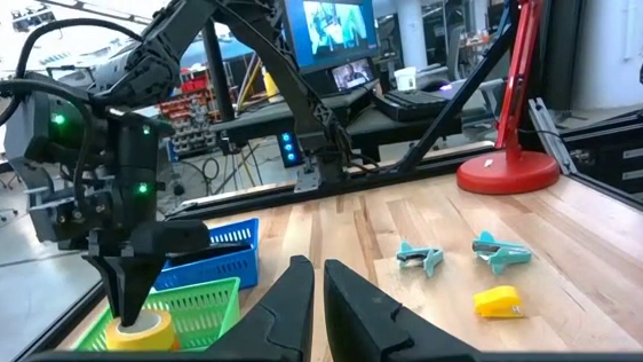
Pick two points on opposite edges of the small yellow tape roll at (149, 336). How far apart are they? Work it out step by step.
Real span ~ 6.3 cm
Opposite edges: (106, 329), (173, 329)
Span in pixels = 173 - 106 = 67 px
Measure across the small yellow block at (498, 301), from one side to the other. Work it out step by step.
Real span ~ 2.8 cm
Opposite edges: (498, 286), (498, 317)
Span in pixels = 317 - 286 = 31 px
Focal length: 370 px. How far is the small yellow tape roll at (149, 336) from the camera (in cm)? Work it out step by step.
Distance from the camera = focal length * real span / span in pixels = 370 * 6.3 / 67 = 34.8 cm
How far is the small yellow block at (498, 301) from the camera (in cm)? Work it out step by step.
Distance from the camera = focal length * real span / span in pixels = 370 * 2.8 / 31 = 33.4 cm
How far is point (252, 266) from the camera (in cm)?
48.1
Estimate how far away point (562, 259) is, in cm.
38.2
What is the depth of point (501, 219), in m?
0.492
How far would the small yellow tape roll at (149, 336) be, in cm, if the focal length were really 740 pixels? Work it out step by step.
Distance from the camera = focal length * real span / span in pixels = 740 * 6.3 / 67 = 69.6 cm
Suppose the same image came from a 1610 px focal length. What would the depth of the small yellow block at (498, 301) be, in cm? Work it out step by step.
Distance from the camera = focal length * real span / span in pixels = 1610 * 2.8 / 31 = 145.4 cm
